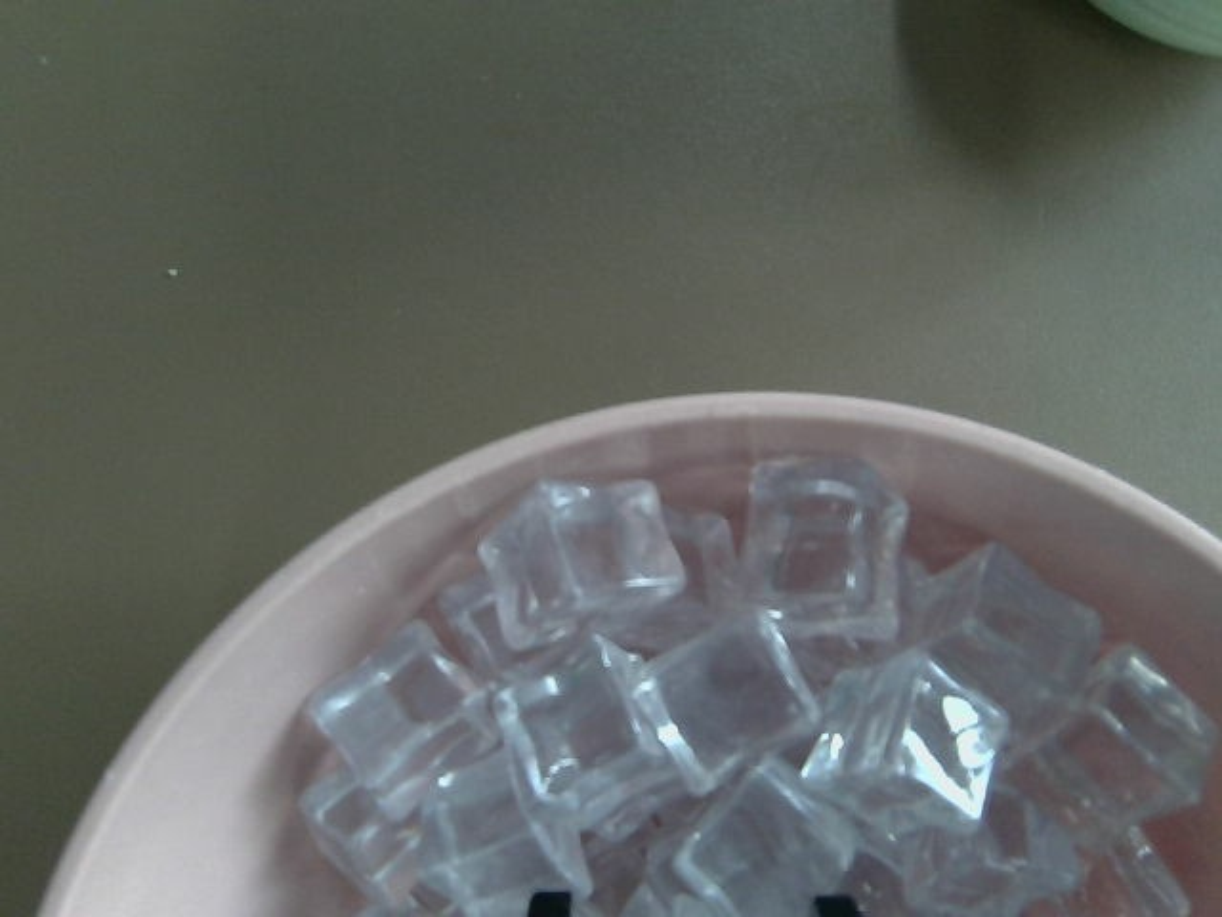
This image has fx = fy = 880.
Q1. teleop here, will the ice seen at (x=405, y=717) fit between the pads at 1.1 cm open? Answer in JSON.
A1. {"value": false}

